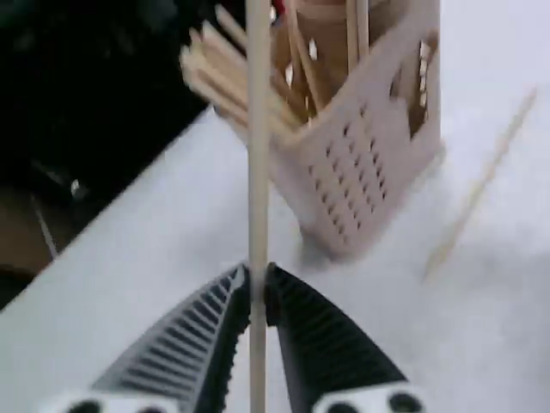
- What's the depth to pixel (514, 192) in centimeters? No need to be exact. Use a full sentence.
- The depth at pixel (514, 192) is 31 centimetres.
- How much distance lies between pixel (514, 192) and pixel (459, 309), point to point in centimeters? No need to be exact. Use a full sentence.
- The vector from pixel (514, 192) to pixel (459, 309) has a length of 11 centimetres.
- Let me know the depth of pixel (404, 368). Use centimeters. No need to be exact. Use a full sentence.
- The camera sees pixel (404, 368) at a depth of 28 centimetres.
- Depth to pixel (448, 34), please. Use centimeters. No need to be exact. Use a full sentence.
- From where the picture was taken, pixel (448, 34) is about 41 centimetres away.
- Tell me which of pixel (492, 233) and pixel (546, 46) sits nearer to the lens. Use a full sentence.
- Of pixel (546, 46) and pixel (492, 233), the one nearer the lens is pixel (492, 233).
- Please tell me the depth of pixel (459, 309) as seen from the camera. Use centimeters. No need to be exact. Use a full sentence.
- Pixel (459, 309) has a depth from the camera of 29 centimetres.
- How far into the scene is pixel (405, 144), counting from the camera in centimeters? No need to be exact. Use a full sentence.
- The camera is separated from pixel (405, 144) by 30 centimetres.
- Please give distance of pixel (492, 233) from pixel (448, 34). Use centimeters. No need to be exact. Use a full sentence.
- From pixel (492, 233) to pixel (448, 34) it is 23 centimetres.
